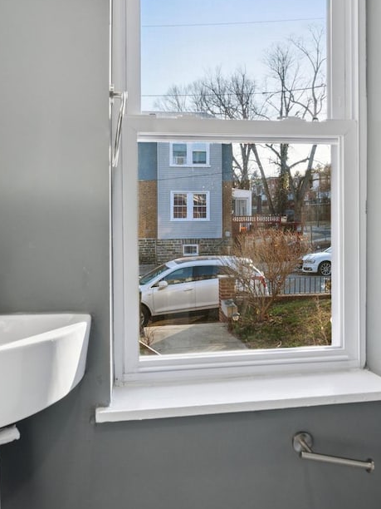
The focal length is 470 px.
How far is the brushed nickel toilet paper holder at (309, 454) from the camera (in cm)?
112.3
